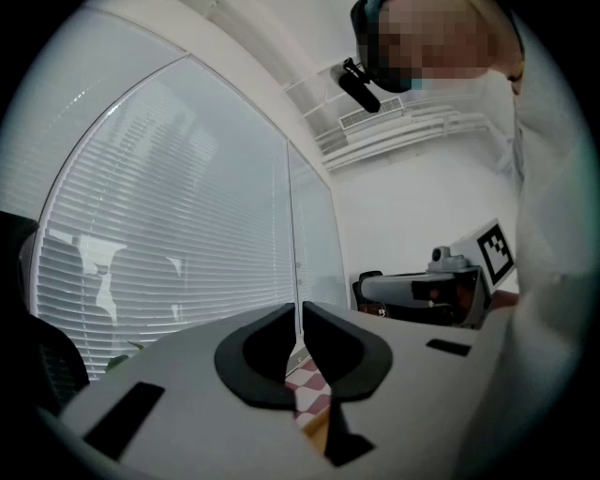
**At what distance from the camera does the spot at (212, 134) appear?**
I'd estimate 50.5 cm.

**Who is nearer to the camera, the spot at (289, 174) or the spot at (224, 302)?**
The spot at (224, 302) is closer.

**Estimate the distance between the camera and the spot at (172, 225).**
35.5 cm or so.

**need distance the spot at (220, 232) to the spot at (224, 302)**
26.2 cm or so.

